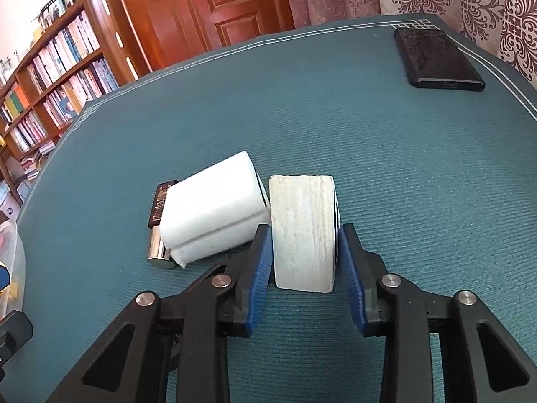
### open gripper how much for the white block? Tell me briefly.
Something like 0.029 m.

